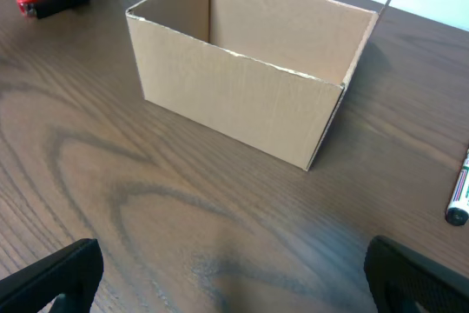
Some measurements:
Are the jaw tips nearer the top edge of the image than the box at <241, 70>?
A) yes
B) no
B
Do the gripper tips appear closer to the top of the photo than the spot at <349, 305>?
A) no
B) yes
B
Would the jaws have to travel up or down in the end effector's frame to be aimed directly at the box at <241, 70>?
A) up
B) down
A
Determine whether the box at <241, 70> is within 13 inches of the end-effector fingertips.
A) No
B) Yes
B
